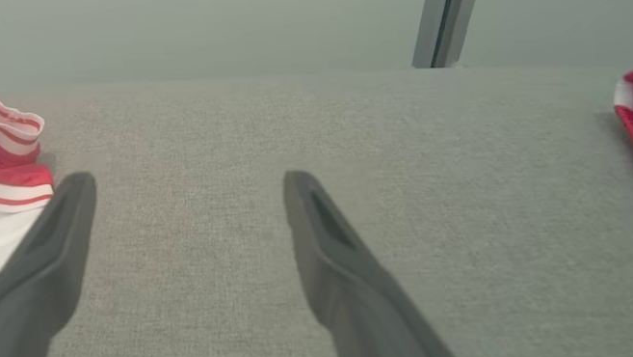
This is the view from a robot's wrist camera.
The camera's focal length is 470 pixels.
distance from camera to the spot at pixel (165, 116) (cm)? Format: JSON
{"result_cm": 33.0}
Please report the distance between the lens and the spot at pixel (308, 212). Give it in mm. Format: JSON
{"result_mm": 93}
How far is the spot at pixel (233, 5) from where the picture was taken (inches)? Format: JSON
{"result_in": 24.8}
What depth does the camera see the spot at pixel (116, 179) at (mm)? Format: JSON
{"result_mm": 260}
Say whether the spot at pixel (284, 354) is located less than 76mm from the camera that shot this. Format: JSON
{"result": false}
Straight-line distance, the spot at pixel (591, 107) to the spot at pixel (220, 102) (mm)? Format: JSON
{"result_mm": 259}
